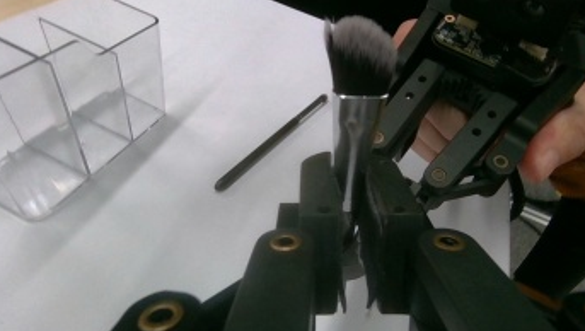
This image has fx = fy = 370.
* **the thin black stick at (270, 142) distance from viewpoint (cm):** 30.9
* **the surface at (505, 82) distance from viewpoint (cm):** 13.9
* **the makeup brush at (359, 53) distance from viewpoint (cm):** 6.5
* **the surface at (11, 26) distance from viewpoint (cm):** 22.4
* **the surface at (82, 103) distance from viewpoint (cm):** 22.2
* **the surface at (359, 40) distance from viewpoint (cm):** 6.4
